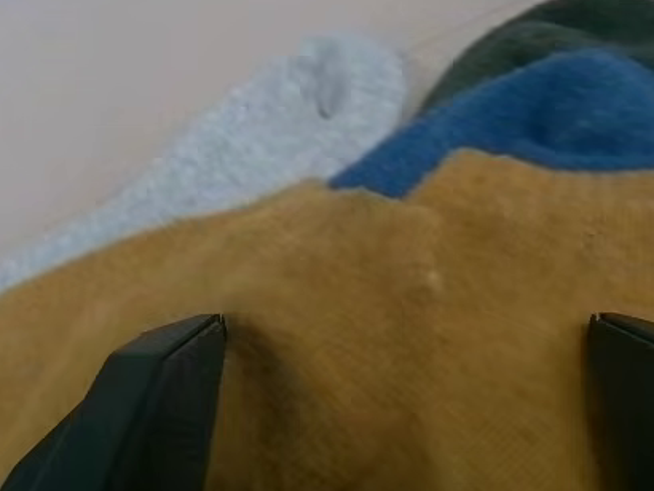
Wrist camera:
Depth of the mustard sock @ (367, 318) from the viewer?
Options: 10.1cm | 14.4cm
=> 10.1cm
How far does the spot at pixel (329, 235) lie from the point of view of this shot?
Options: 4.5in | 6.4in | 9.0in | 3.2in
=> 4.5in
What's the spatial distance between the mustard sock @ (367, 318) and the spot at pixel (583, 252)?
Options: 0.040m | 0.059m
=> 0.040m
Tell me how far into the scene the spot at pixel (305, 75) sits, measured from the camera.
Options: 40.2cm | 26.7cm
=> 26.7cm
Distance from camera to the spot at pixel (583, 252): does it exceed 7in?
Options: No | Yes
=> No
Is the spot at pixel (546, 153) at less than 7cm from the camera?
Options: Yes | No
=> No
